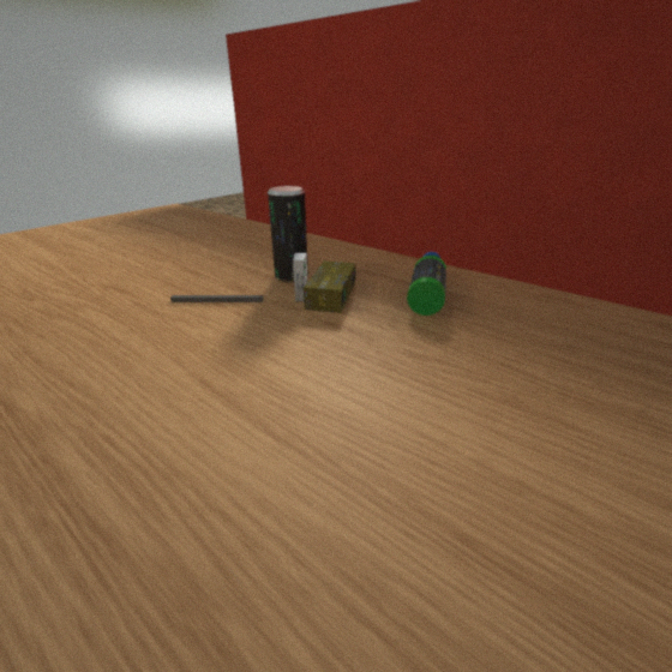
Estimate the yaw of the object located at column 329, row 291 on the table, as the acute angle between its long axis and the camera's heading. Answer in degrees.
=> 13°
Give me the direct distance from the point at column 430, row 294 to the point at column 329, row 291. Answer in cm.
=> 12.7 centimeters
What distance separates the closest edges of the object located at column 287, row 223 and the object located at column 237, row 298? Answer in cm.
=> 6.4 centimeters
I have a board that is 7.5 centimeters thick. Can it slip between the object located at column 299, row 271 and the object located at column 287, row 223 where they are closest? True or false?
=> false
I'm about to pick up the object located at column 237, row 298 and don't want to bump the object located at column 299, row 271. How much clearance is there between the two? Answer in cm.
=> 4.6 centimeters
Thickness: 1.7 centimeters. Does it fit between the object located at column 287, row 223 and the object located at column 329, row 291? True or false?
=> true
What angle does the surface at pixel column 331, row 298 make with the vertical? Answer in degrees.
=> 0°
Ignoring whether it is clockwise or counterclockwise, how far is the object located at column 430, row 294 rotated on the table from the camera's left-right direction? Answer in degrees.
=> 75°
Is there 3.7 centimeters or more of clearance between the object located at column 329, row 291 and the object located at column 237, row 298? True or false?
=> true
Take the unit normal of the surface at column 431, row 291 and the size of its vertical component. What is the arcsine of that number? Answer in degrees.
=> 1°
